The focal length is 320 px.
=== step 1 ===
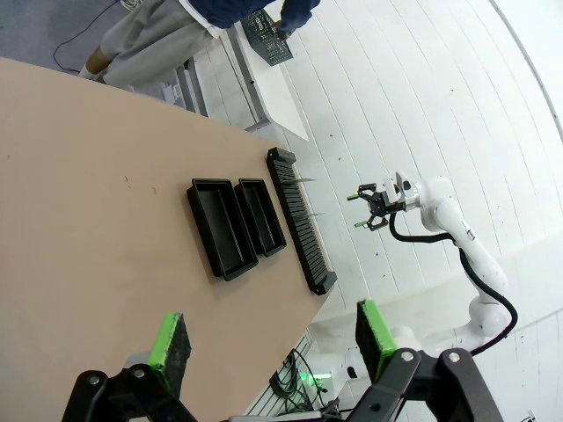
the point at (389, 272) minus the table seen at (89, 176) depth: 166 cm
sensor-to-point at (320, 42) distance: 212 cm
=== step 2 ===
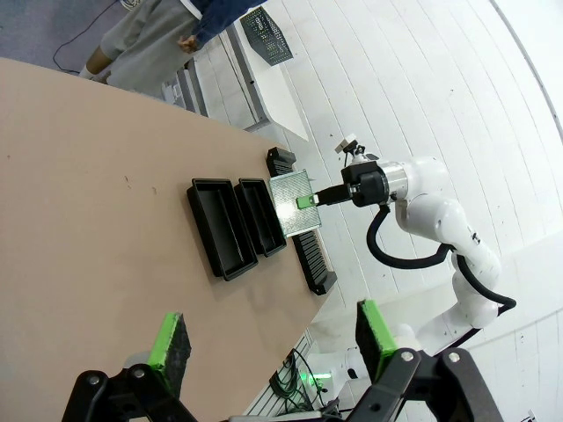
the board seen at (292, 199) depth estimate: 60 cm
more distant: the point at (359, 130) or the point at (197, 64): the point at (197, 64)
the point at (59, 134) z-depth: 33 cm
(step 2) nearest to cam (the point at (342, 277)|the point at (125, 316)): the point at (125, 316)
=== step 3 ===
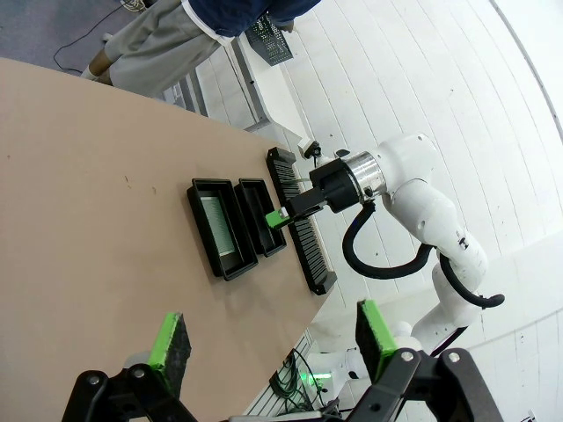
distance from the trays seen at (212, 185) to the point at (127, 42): 105 cm
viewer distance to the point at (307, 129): 219 cm
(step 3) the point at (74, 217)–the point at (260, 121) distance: 124 cm
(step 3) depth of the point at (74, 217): 33 cm
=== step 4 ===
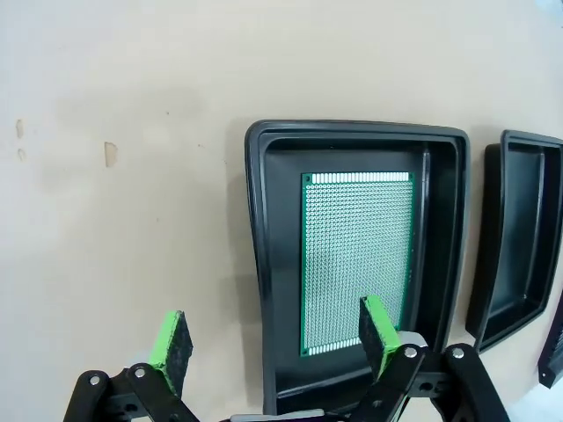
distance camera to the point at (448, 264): 19 cm
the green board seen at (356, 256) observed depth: 19 cm
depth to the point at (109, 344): 16 cm
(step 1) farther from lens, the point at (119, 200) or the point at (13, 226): the point at (119, 200)
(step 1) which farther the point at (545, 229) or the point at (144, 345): the point at (545, 229)
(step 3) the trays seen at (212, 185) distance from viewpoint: 61 cm
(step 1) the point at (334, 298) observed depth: 219 cm
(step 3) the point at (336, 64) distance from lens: 209 cm
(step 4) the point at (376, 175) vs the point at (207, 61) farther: the point at (376, 175)
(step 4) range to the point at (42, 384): 15 cm
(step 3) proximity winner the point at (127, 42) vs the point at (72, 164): the point at (72, 164)
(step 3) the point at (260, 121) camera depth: 147 cm
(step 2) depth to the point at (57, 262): 29 cm
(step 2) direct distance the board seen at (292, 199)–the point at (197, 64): 248 cm
